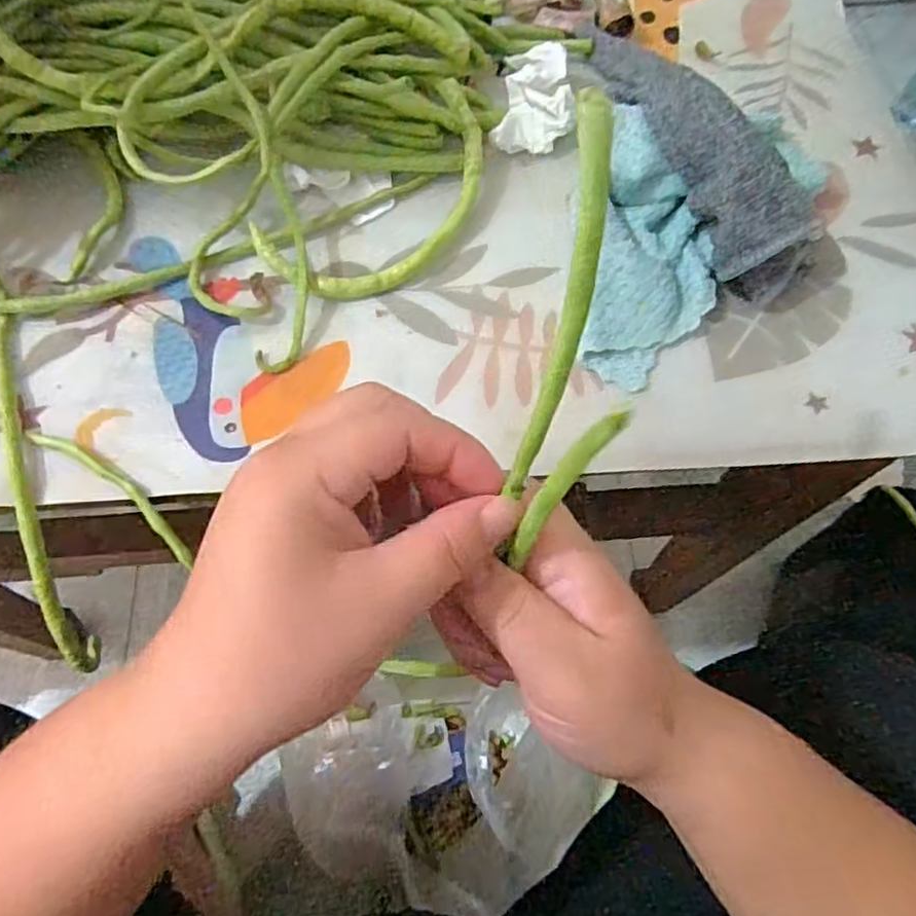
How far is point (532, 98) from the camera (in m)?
0.39
